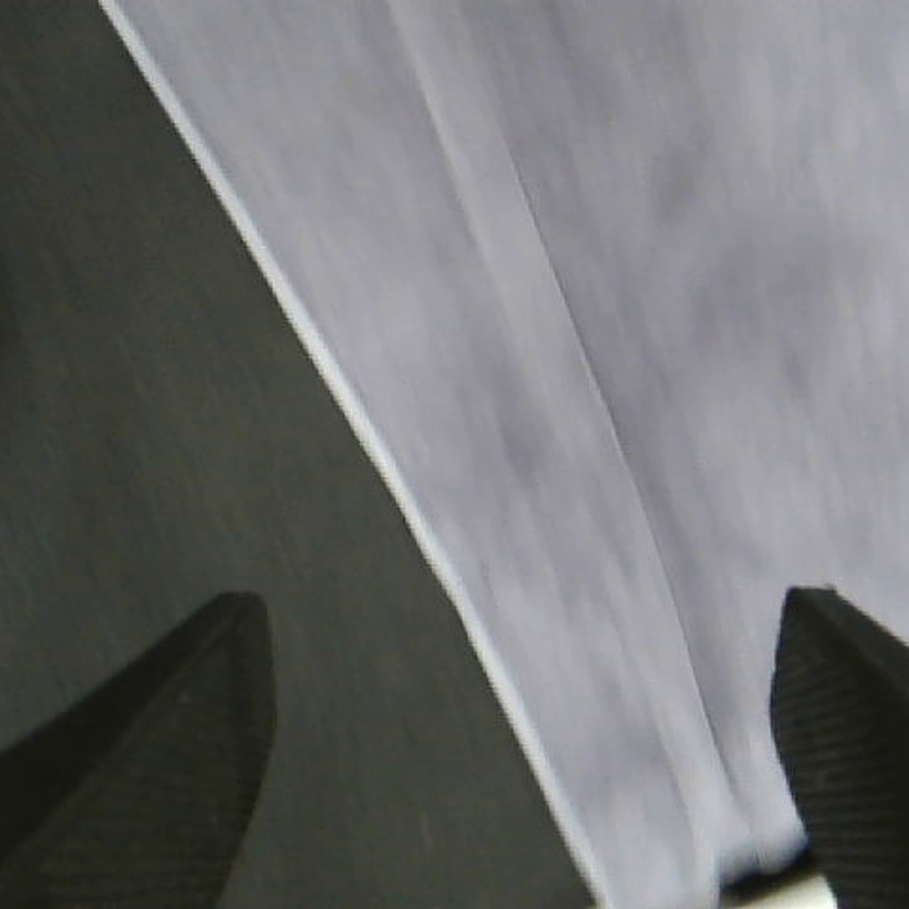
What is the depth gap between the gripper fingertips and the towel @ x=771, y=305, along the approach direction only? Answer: That'd be 18.4 cm.
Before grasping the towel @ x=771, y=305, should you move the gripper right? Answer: Yes
